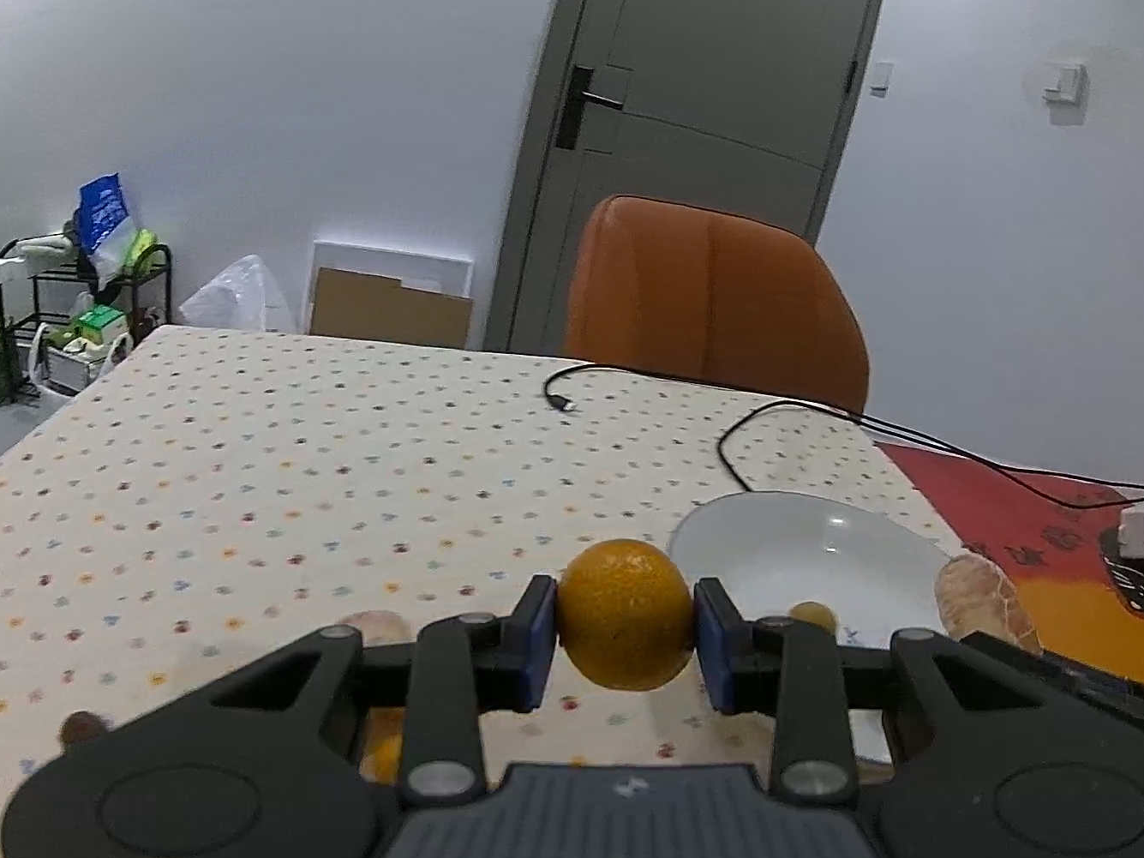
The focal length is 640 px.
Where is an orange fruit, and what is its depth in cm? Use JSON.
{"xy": [624, 605], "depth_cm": 13.1}
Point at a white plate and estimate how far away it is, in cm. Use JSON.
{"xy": [781, 551], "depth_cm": 36.1}
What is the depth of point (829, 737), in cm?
6.7
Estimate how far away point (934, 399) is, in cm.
122.9
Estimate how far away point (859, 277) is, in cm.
153.7
